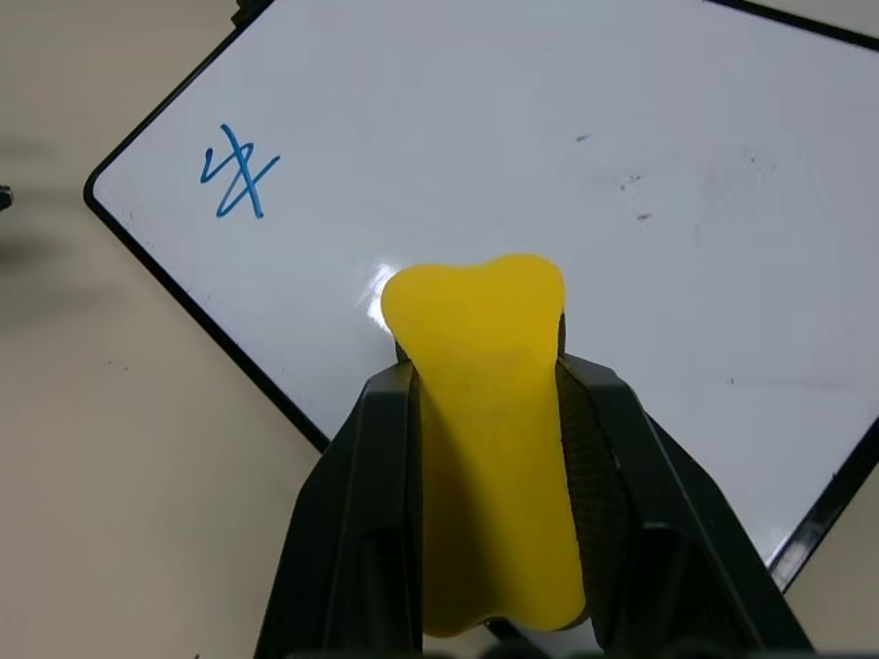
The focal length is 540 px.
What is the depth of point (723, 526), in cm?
6.3
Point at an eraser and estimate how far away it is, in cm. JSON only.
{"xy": [488, 440], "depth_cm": 9.1}
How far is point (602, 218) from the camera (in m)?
0.168
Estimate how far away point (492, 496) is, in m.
0.088
